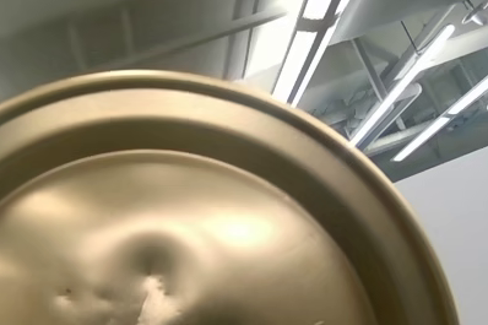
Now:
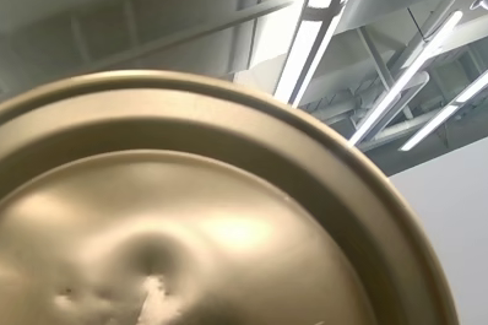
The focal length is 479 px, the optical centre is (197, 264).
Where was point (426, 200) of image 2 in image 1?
[421, 210]
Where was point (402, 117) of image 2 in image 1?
[395, 127]
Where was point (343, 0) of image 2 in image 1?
[338, 12]
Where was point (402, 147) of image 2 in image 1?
[395, 157]
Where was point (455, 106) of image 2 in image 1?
[447, 117]
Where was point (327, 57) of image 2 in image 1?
[322, 67]
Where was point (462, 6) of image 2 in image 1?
[454, 20]
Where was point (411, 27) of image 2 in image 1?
[404, 40]
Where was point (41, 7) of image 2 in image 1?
[37, 13]
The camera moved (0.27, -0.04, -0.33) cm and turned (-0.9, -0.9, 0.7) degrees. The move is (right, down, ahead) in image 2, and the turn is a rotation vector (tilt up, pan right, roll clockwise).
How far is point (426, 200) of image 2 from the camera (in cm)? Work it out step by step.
Match in image 1: (421, 210)
Lens distortion: small
Without the rotation = (421, 210) rotated by (0.9, 0.9, -0.7) degrees = (430, 199)
Shift in x = 430 - 426 = 4 px, too small to triangulate
Depth ~ 57.1 cm
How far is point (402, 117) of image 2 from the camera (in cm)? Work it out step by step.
Match in image 1: (395, 127)
Lens distortion: small
Without the rotation = (395, 127) rotated by (0.9, 0.9, -0.7) degrees = (403, 115)
Shift in y = 115 - 117 = -2 px, too small to triangulate
Depth ~ 486.9 cm
